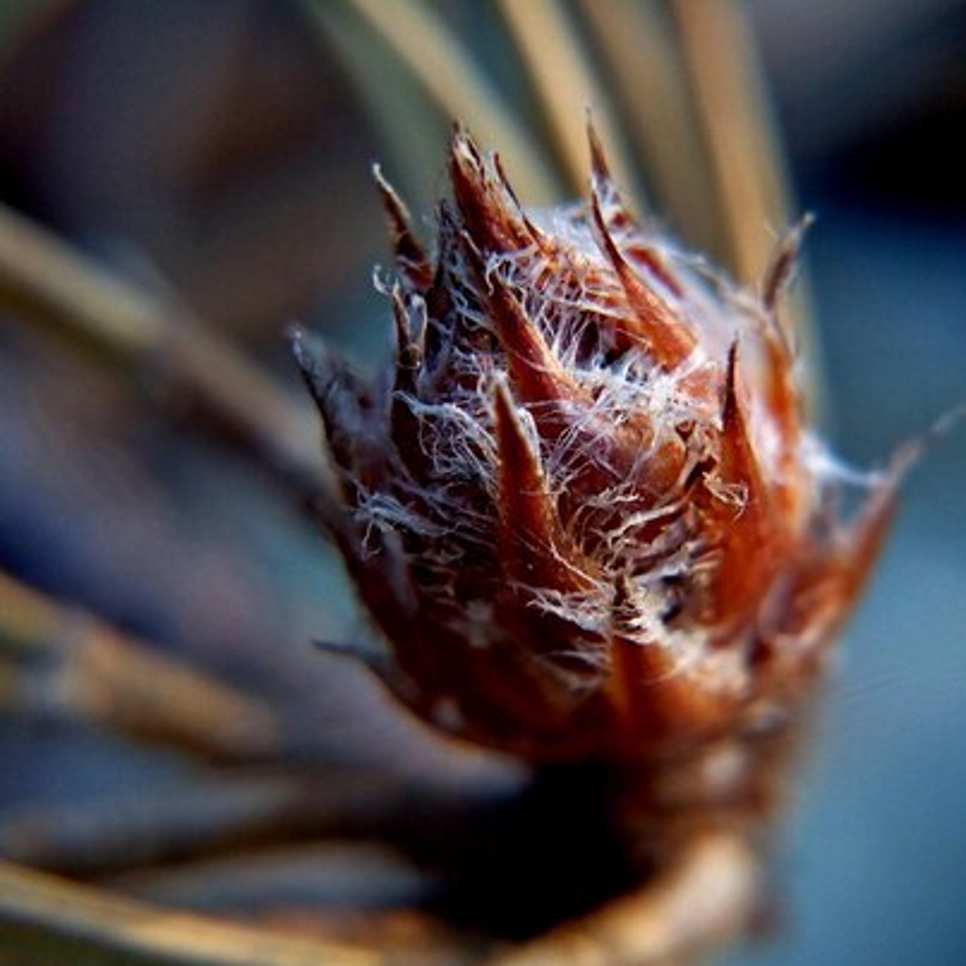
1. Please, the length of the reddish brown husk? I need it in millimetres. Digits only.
12
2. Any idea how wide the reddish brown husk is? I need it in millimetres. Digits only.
8
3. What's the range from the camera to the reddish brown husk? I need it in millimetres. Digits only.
38
